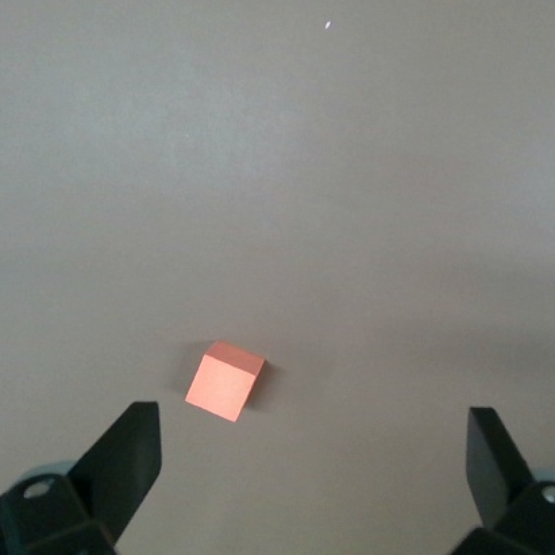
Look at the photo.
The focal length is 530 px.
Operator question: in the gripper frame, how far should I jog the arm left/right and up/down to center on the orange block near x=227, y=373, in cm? Shift 12.4 cm left and 12.6 cm down.
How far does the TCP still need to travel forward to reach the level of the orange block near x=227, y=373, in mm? Still 407 mm.
